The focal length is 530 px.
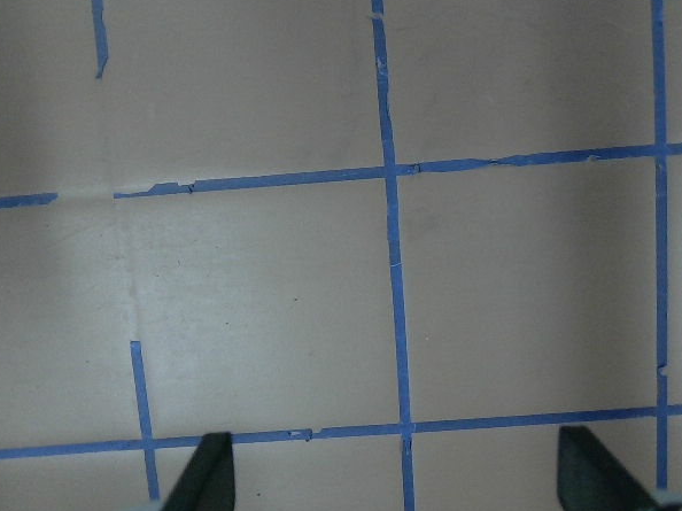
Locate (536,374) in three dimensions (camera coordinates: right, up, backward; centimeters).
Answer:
(18.1, -11.0, -49.1)

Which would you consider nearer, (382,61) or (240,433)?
(382,61)

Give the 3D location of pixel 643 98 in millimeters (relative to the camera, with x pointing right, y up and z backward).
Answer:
(263, 137, -455)

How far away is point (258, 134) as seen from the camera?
0.474 meters

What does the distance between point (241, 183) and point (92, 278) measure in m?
0.165

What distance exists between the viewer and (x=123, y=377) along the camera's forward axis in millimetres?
508

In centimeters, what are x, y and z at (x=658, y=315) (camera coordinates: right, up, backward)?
(28.9, -5.4, -47.9)

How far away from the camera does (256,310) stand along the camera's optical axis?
0.495m

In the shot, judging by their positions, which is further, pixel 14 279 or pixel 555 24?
pixel 14 279

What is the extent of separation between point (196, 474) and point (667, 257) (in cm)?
48.0

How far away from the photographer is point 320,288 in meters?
0.490

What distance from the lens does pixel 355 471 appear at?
51.1cm

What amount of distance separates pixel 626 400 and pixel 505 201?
218mm

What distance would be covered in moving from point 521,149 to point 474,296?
0.137 m

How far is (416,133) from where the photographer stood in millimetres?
468

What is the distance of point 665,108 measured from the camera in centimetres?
45.6

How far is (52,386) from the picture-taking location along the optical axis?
0.513 metres

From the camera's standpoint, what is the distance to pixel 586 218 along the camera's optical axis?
1.545 ft

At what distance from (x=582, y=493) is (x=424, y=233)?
35.9 cm

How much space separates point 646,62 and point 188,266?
0.442 m

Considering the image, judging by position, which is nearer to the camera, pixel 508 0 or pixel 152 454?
pixel 508 0
